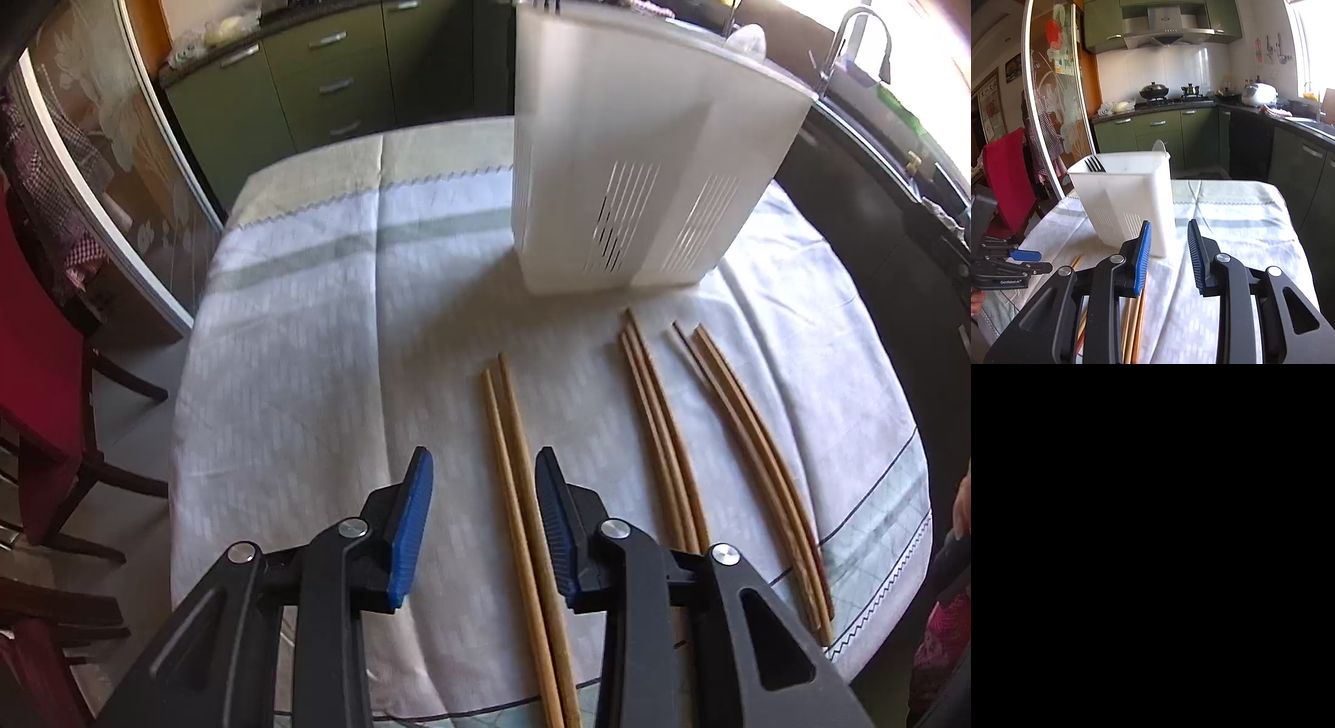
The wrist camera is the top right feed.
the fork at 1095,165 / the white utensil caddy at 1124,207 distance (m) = 0.099
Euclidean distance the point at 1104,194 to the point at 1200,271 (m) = 0.173
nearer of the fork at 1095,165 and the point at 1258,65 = fork at 1095,165
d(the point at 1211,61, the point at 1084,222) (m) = 2.321
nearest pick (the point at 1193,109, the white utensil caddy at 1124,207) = white utensil caddy at 1124,207
